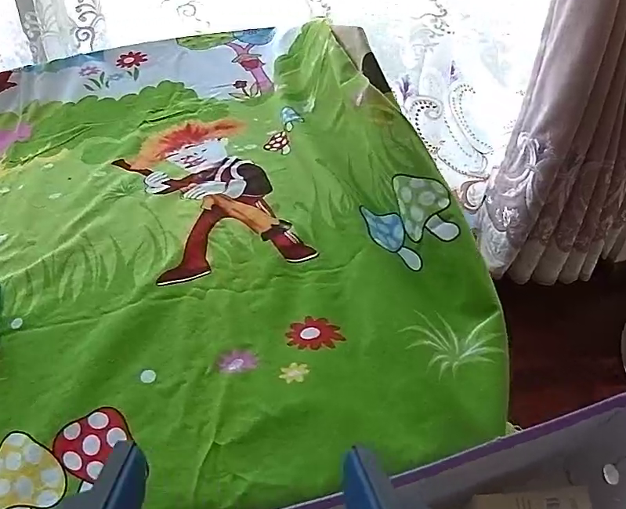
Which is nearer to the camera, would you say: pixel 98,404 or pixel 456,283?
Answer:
pixel 98,404
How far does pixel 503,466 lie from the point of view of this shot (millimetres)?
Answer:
268 millimetres
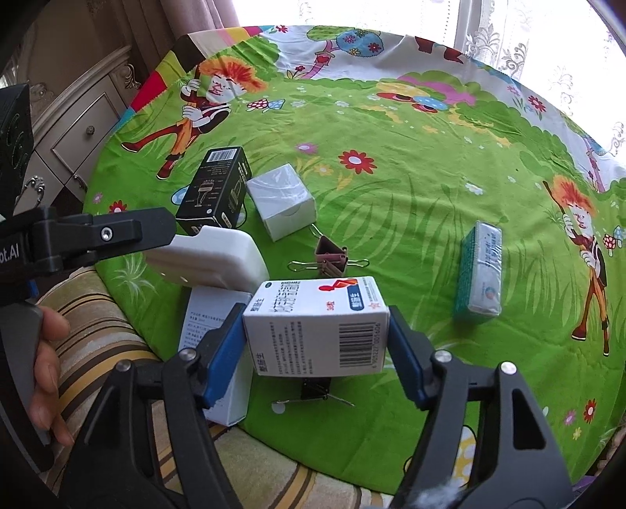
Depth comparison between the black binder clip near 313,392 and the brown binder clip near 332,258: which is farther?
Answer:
the brown binder clip
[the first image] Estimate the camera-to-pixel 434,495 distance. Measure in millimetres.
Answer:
263 millimetres
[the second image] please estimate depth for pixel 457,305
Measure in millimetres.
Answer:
147 millimetres
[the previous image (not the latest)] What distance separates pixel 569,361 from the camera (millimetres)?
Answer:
1022 millimetres
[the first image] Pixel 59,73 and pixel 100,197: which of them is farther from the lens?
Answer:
pixel 59,73
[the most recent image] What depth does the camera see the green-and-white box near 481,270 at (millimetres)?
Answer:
134 millimetres
